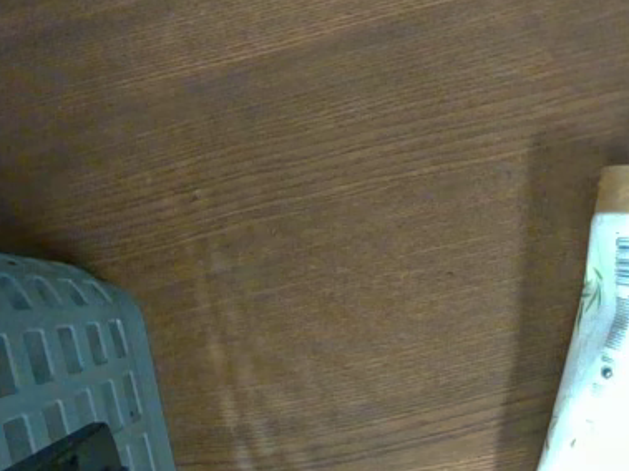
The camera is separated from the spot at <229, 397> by 36.1 centimetres.
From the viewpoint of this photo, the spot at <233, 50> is 37.3 centimetres away.
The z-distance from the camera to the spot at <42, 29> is 40.8 centimetres.
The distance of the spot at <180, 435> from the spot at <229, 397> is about 4.4 centimetres.
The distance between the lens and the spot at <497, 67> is 32.9 centimetres.
